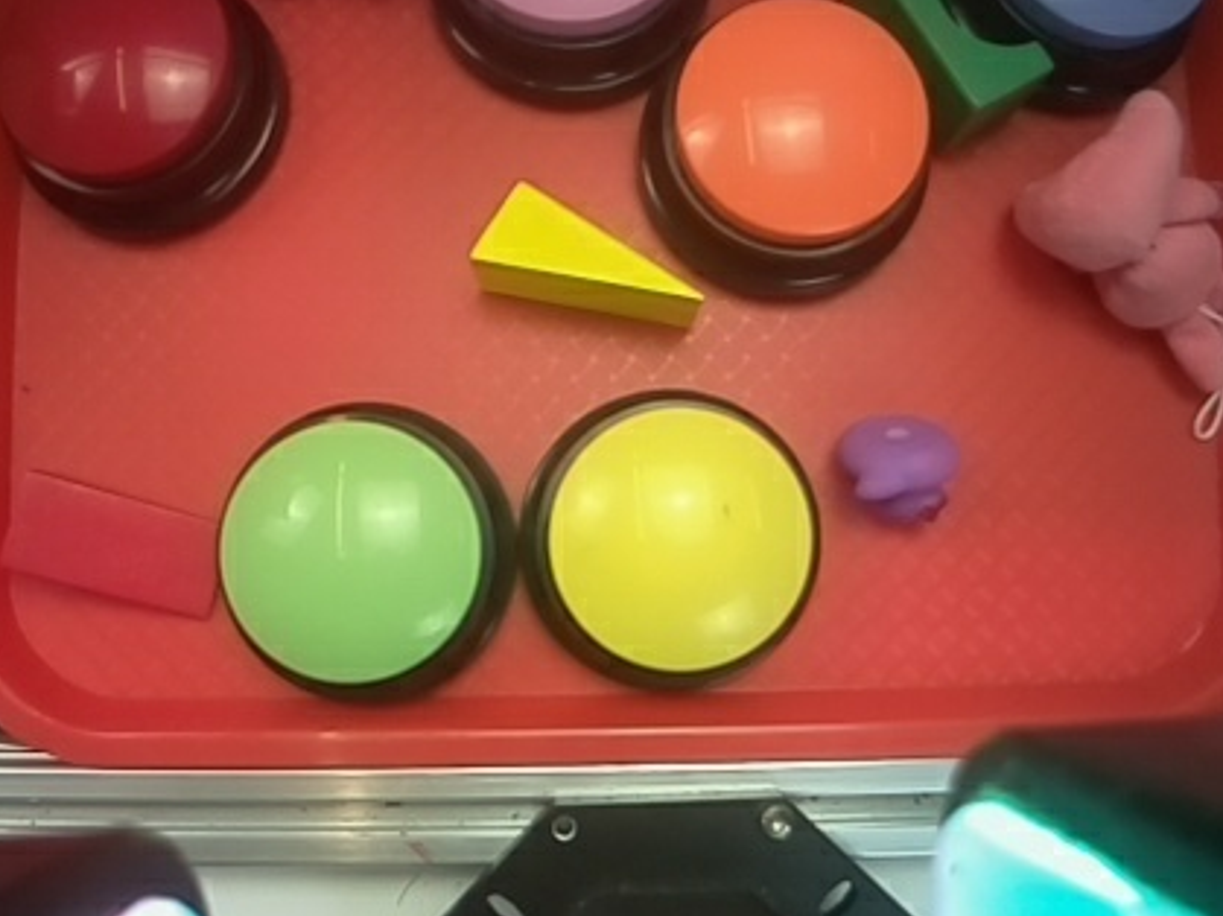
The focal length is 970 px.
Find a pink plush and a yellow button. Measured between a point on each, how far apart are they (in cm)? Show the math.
Pink plush: pixel (1142, 231), depth ~ 25.9 cm
Yellow button: pixel (672, 544), depth ~ 25.7 cm
Offset across the image ~ 15.7 cm
Depth offset = 25.9 - 25.7 = 0.2 cm
Distance = sqrt(offset across the image**2 + depth offset**2) = sqrt(15.7**2 + 0.2**2) = 15.7 cm
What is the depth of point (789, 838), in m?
0.269
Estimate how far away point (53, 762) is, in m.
0.282
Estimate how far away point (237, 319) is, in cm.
29.1
